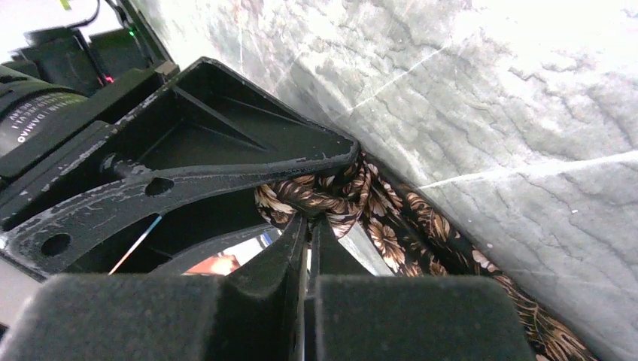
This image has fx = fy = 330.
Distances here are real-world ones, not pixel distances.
As the crow flies, pixel (456, 211) to pixel (126, 88) is 140mm.
As the crow flies, pixel (384, 44) to pixel (141, 110) is 91mm.
As the crow flies, pixel (573, 172) to pixel (270, 34) is 146mm.
The photo places pixel (126, 88) at a depth of 135mm.
